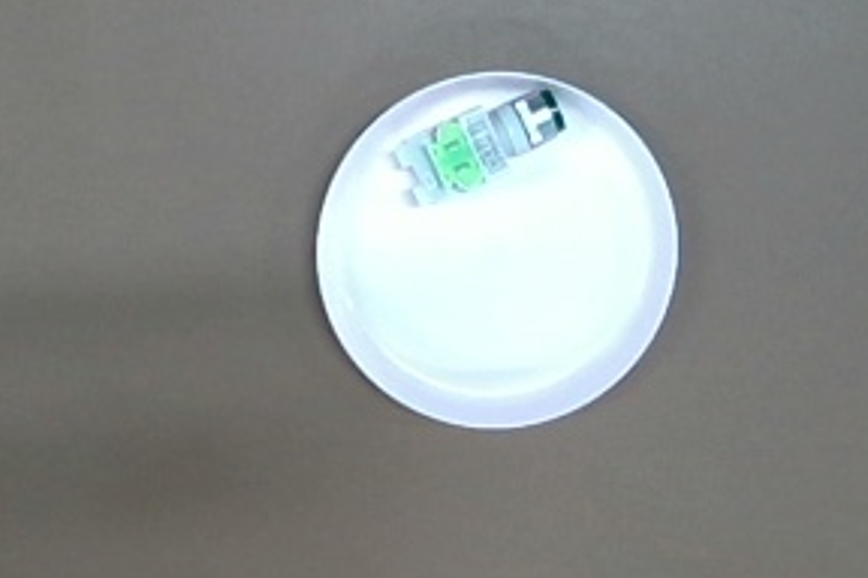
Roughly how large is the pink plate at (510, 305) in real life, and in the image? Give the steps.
Real span ≈ 18.7 cm
Opposite edges: (317, 251), (679, 251)
Apparent span = 679 − 317 = 362 px
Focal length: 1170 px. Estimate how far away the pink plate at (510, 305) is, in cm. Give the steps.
Depth = focal length × real span ÷ apparent span = 1170 × 18.7 ÷ 362 = 60.4 cm
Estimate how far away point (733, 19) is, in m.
0.596
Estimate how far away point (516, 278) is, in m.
0.616
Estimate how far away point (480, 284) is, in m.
0.617
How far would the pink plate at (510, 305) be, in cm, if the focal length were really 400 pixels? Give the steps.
Depth = focal length × real span ÷ apparent span = 400 × 18.7 ÷ 362 = 20.7 cm
